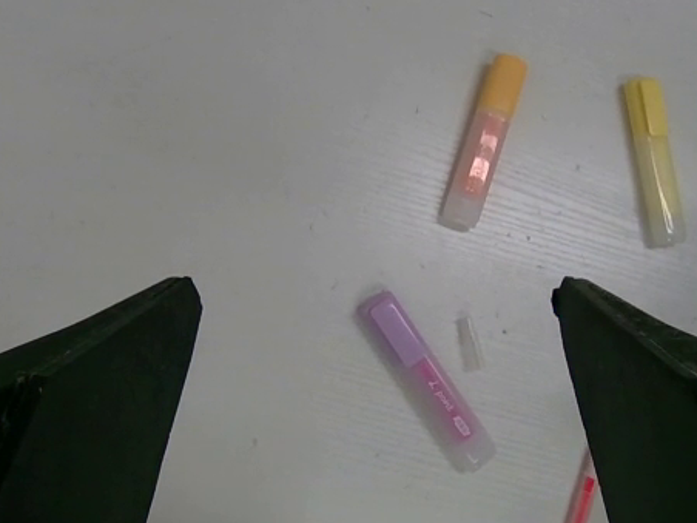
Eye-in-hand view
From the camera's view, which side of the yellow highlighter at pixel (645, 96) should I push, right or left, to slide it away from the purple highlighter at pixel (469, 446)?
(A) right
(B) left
B
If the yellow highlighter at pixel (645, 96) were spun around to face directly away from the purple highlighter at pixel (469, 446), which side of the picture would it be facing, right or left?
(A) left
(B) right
B
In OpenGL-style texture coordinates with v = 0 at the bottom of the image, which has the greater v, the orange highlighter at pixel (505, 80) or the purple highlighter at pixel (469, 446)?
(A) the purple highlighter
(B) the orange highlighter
B
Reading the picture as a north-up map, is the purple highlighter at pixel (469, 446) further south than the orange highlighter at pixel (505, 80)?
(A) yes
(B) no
A
